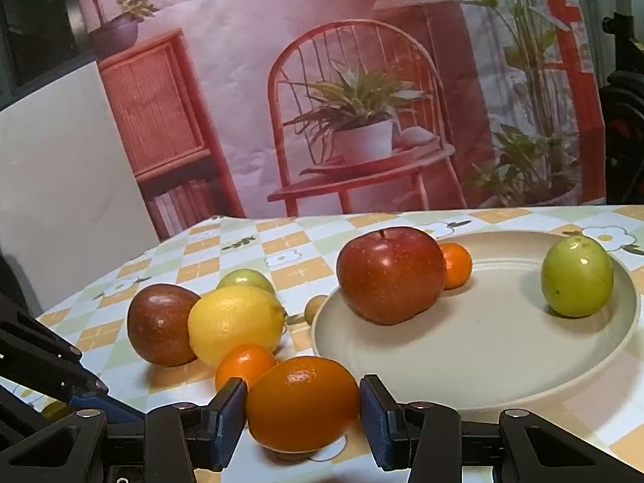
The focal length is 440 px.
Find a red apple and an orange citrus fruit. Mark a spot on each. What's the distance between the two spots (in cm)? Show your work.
Red apple: pixel (389, 272), depth ≈ 25.3 cm
Orange citrus fruit: pixel (301, 406), depth ≈ 13.3 cm
Gap in the image plane ≈ 6.8 cm
Depth gap = 25.3 − 13.3 = 12.0 cm
Distance = √(gap in the image plane² + depth gap²) = √(6.8² + 12.0²) = 13.8 cm
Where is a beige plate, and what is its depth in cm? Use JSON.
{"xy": [490, 348], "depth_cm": 22.9}
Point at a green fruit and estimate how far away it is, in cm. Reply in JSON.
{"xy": [577, 274], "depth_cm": 20.4}
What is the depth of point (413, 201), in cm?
102.3
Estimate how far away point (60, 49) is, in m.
1.166
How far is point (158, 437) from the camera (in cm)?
8.2
